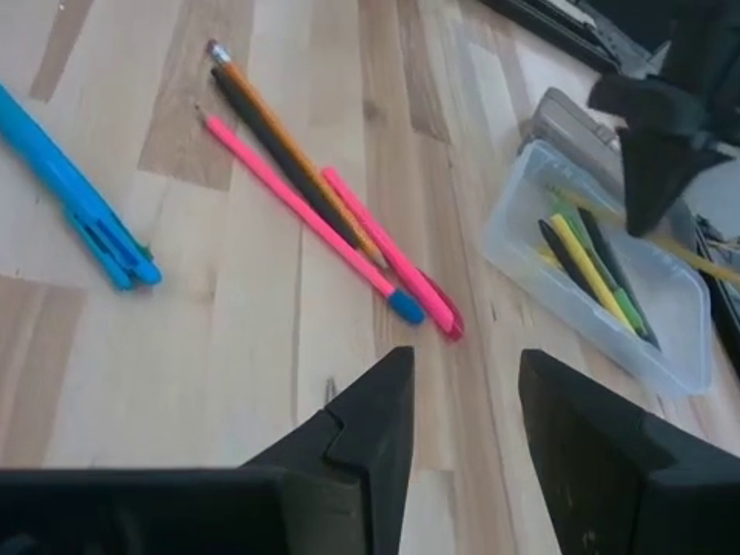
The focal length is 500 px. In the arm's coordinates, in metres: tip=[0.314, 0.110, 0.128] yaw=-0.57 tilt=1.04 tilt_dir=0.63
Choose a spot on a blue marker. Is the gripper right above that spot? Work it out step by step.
Blue marker: at (124, 256)
Where the gripper would land: (266, 486)
Gap right in the picture ~ -0.082 m
Gap up in the picture ~ 0.087 m
Picture right, in the arm's axes = (cos(yaw), sin(yaw)) = (cos(-0.57), sin(-0.57)) = (0.842, -0.540)
Picture up, in the arm's axes = (-sin(yaw), cos(yaw)) = (0.540, 0.842)
Move = gap right * picture right + gap up * picture up = -0.082 * (0.842, -0.540) + 0.087 * (0.540, 0.842) = (-0.022, 0.118) m
Goal = tip + move = (0.314, 0.110) + (-0.022, 0.118) = (0.292, 0.228) m
Distance to move = sqrt((-0.022)**2 + 0.118**2) = 0.120 m
Lined up (within 0.02 m)? 0.120 >= 0.02, so no
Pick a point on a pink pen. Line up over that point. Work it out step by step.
Pink pen: at (432, 299)
Where the gripper would land: (266, 486)
Gap right in the picture ~ 0.083 m
Gap up in the picture ~ 0.116 m
Picture right, in the arm's axes = (cos(yaw), sin(yaw)) = (cos(-0.57), sin(-0.57)) = (0.842, -0.540)
Picture up, in the arm's axes = (-sin(yaw), cos(yaw)) = (0.540, 0.842)
Move = gap right * picture right + gap up * picture up = 0.083 * (0.842, -0.540) + 0.116 * (0.540, 0.842) = (0.133, 0.053) m
Goal = tip + move = (0.314, 0.110) + (0.133, 0.053) = (0.447, 0.163) m
Distance to move = sqrt(0.133**2 + 0.053**2) = 0.143 m
Already lined up (within 0.02 m)? 0.143 >= 0.02, so no
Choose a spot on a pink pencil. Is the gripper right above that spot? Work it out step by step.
Pink pencil: at (401, 302)
Where the gripper would land: (266, 486)
Gap right in the picture ~ 0.060 m
Gap up in the picture ~ 0.108 m
Picture right, in the arm's axes = (cos(yaw), sin(yaw)) = (cos(-0.57), sin(-0.57)) = (0.842, -0.540)
Picture up, in the arm's axes = (-sin(yaw), cos(yaw)) = (0.540, 0.842)
Move = gap right * picture right + gap up * picture up = 0.060 * (0.842, -0.540) + 0.108 * (0.540, 0.842) = (0.109, 0.059) m
Goal = tip + move = (0.314, 0.110) + (0.109, 0.059) = (0.423, 0.169) m
Distance to move = sqrt(0.109**2 + 0.059**2) = 0.124 m
Lined up (within 0.02 m)? 0.124 >= 0.02, so no
